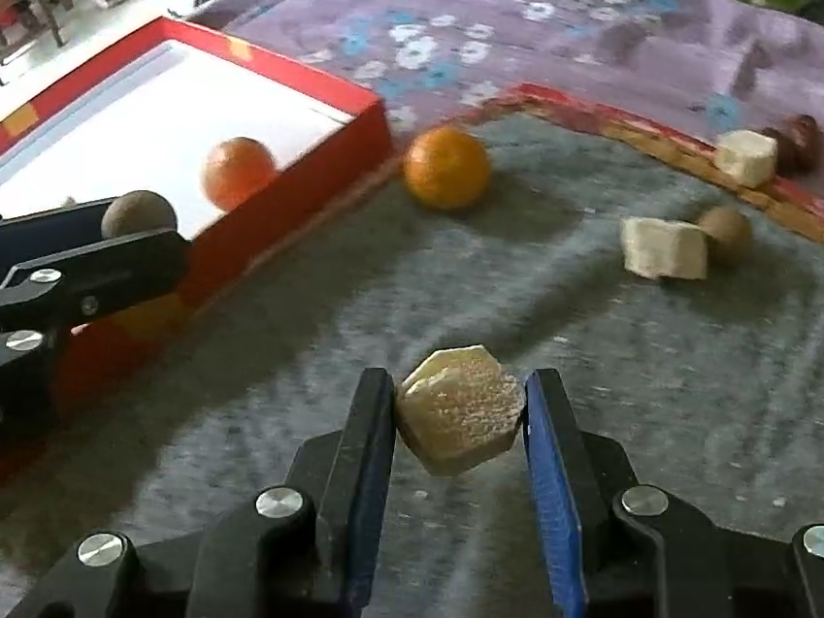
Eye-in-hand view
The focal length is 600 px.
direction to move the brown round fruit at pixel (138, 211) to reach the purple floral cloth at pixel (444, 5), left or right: right
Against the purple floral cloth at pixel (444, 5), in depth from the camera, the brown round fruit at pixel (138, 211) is closer.
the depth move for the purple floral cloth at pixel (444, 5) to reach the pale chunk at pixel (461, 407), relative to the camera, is closer
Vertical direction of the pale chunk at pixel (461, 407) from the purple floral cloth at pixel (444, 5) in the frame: down
